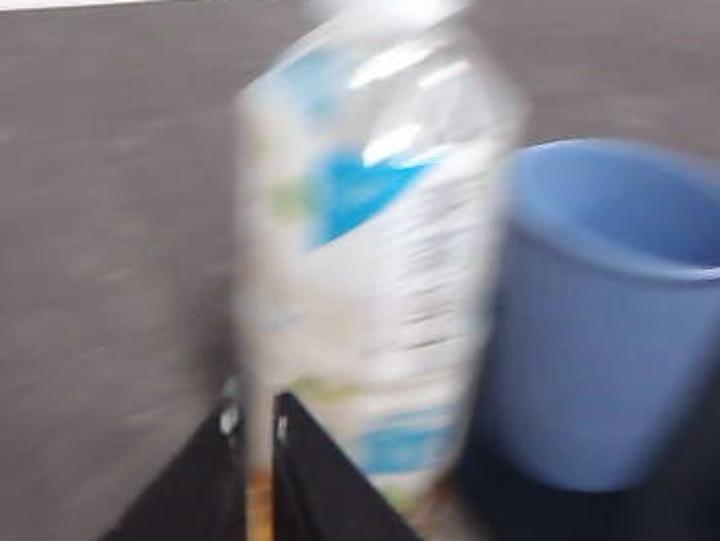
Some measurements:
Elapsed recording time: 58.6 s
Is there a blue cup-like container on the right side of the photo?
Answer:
Yes, there is.
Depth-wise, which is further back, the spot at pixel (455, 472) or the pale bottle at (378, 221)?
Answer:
the spot at pixel (455, 472)
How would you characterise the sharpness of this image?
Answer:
The image is noticeably blurred, apparently by motion.
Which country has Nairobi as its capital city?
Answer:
Kenya
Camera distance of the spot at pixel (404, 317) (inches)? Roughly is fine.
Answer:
approximately 10 inches
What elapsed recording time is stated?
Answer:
The stated elapsed recording time is 58.6 seconds.
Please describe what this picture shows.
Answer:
A blurred, mostly white container with colored markings stands beside another container on a greyish surface, with dark gripper jaws visible at the bottom edge.
